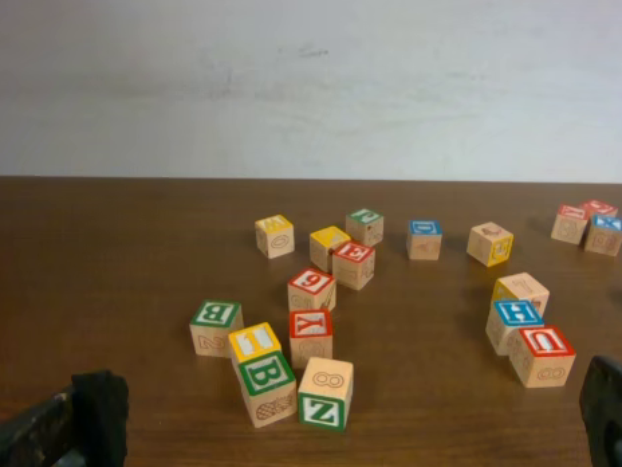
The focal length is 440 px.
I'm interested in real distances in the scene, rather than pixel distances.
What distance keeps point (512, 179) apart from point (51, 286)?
1.886ft

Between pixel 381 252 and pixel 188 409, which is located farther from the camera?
pixel 381 252

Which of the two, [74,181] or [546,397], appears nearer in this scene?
[546,397]

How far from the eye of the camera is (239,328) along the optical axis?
0.34 metres

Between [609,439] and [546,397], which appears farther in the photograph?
[546,397]

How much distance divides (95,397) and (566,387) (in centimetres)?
31.6

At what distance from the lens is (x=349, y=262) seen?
39.3cm

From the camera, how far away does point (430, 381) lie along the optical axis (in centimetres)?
30.5

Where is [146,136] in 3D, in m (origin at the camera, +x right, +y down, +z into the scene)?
(-0.224, -0.133, 0.614)

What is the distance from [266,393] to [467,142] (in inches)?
17.84

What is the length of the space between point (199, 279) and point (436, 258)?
23.6 cm

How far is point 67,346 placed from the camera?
1.157ft

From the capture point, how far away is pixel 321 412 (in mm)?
271

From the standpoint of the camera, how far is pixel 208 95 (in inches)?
22.79

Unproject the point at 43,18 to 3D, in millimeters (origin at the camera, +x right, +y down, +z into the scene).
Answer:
(-322, -260, 548)

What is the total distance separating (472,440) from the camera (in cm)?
26.4

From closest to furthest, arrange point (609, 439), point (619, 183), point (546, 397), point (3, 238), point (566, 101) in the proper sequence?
point (609, 439) → point (546, 397) → point (3, 238) → point (566, 101) → point (619, 183)

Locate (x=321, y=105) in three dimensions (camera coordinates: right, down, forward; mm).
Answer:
(14, -168, 572)

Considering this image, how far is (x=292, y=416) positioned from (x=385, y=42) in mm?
439

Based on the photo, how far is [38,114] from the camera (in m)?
0.61

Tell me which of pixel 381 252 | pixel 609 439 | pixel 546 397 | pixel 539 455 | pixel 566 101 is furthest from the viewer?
pixel 566 101

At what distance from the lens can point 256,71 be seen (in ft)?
1.83

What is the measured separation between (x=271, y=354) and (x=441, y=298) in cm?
17.3
